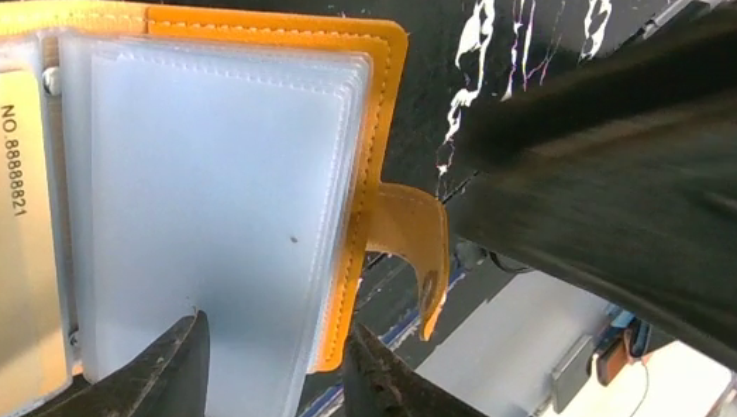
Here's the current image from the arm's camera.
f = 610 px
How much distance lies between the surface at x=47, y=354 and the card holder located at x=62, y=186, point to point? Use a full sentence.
Going straight from the surface at x=47, y=354 to the card holder located at x=62, y=186 covers 4.4 cm.
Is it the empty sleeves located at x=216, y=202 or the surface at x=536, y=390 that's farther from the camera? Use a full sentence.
Looking at the empty sleeves located at x=216, y=202 and the surface at x=536, y=390, the one further back is the surface at x=536, y=390.
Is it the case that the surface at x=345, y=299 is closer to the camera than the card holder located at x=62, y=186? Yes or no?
No
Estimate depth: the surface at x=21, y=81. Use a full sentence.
The surface at x=21, y=81 lies at roughly 11.0 cm from the camera.
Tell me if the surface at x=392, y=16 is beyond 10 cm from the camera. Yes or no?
Yes
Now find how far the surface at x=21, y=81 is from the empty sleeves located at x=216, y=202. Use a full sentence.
The distance from the empty sleeves located at x=216, y=202 to the surface at x=21, y=81 is 4.5 cm.
